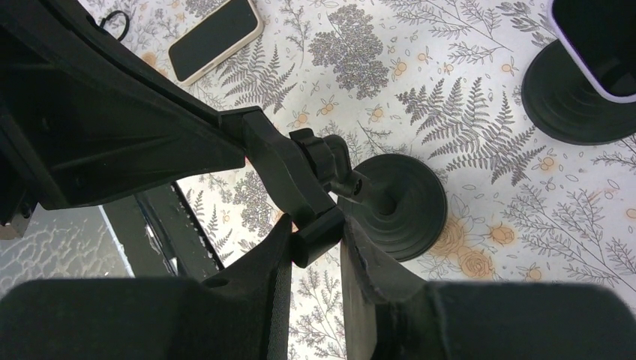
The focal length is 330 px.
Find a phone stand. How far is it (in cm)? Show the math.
Pixel: (571, 112)
Opposite edges: (528, 68), (616, 139)
Size in the image = sqrt((616 - 528)^2 + (139 - 68)^2) = 113 px
True size ≈ 10.0 cm
Distance from the camera = focal length * true size / size in the image = 330 * 10.0 / 113 = 29.2 cm
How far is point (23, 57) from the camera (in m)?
0.105
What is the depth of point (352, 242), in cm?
10.9
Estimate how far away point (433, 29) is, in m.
0.368
